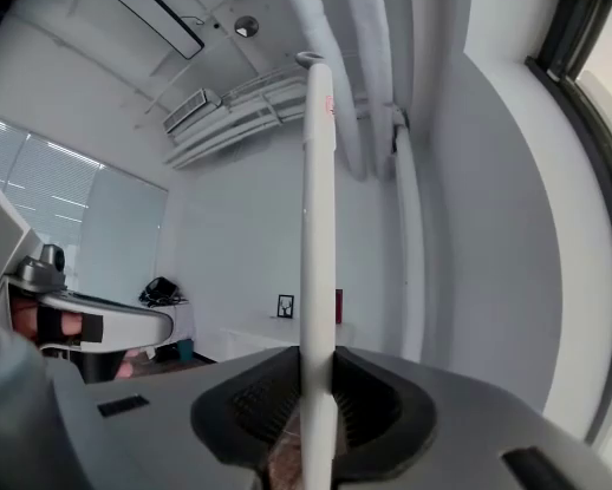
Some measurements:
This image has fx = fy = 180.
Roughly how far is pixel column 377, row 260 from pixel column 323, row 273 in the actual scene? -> 1311mm.
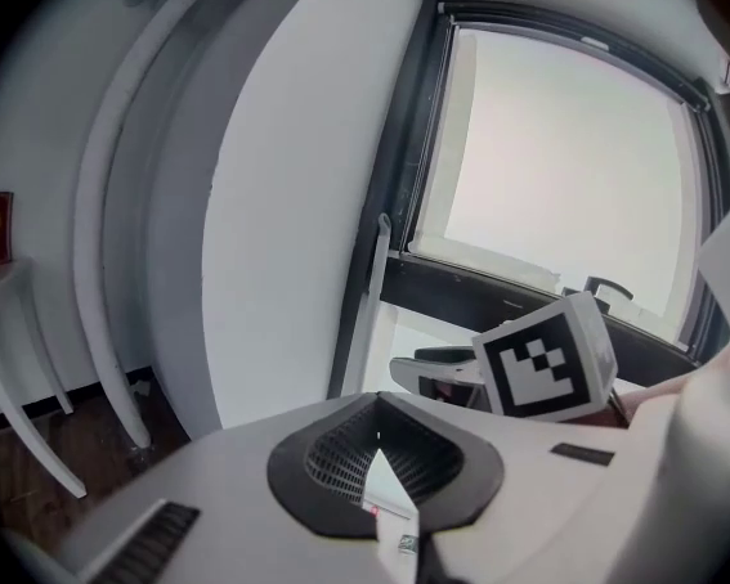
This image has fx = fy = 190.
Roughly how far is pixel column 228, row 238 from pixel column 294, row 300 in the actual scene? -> 121mm.
